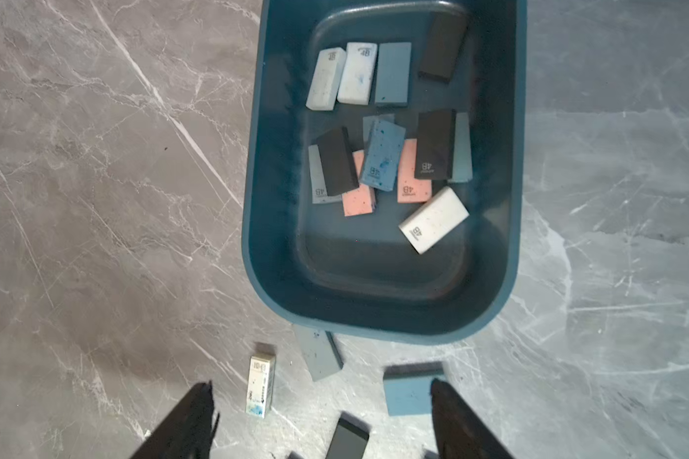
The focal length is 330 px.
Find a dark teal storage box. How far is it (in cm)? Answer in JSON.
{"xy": [264, 179], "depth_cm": 23.2}
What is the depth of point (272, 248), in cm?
24.5
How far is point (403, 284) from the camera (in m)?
0.249
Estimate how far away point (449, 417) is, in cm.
8.1
